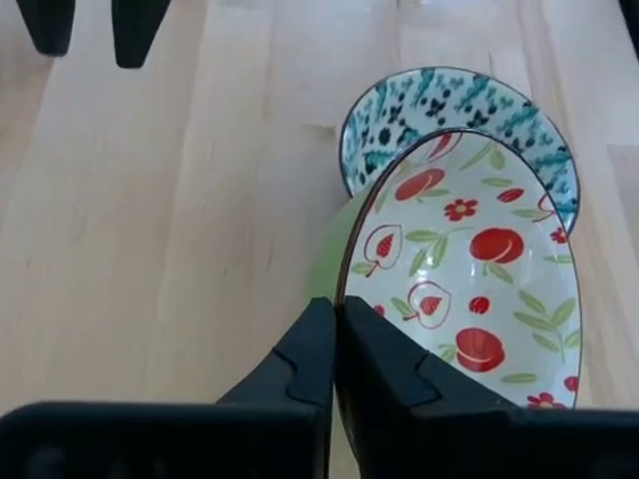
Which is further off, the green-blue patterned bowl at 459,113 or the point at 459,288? the green-blue patterned bowl
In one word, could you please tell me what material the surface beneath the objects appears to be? Wood
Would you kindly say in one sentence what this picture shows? A dark gripper is at the rim of a tilted bowl with a red and green fruit pattern, with a teal-patterned bowl behind it on a light wooden surface.
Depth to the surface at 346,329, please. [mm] 87 mm
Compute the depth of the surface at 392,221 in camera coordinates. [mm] 133 mm
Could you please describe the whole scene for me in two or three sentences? Two patterned bowls are seen on a pale wooden surface, one partly hidden behind the other. The nearer bowl is tilted between dark gripper fingers and has red fruit, flowers and green leaves on its white inside, while the other is white with a teal and dark pattern.
